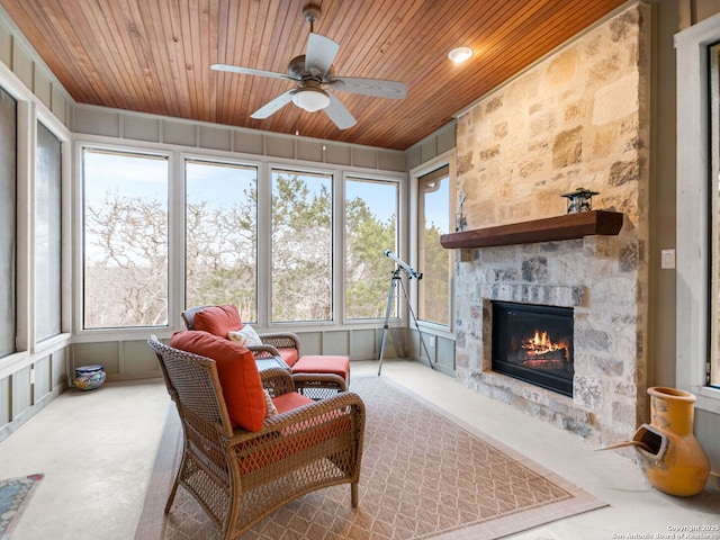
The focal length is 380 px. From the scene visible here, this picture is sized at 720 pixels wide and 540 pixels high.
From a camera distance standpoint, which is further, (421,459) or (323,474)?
(421,459)

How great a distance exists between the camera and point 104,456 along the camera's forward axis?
2590 mm

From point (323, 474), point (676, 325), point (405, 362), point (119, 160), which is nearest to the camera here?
point (323, 474)

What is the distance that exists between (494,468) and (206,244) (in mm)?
3870

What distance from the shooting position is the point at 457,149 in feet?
14.4

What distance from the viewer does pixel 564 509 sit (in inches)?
78.9

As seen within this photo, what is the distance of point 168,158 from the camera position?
454 centimetres

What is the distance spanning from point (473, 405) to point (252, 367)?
2.60 meters

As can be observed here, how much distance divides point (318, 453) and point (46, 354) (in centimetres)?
319

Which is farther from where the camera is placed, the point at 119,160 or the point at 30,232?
the point at 119,160

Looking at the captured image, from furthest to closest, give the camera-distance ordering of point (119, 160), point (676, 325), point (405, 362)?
1. point (405, 362)
2. point (119, 160)
3. point (676, 325)

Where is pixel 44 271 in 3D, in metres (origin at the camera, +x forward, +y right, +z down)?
(3.63, -3.00, 0.02)

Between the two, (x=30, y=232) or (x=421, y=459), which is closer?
(x=421, y=459)

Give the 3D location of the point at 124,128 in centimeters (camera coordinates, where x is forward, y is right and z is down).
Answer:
(433, -267, -160)

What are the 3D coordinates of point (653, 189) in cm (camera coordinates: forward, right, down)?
(256, 196, -54)

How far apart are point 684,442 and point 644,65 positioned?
236cm

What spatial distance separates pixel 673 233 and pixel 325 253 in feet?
12.3

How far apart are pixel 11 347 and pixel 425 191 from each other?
183 inches

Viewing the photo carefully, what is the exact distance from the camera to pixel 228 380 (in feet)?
5.32

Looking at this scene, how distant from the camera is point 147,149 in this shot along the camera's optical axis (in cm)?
444

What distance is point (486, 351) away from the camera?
3934 millimetres

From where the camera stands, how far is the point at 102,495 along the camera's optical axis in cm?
213

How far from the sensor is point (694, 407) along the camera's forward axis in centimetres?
232
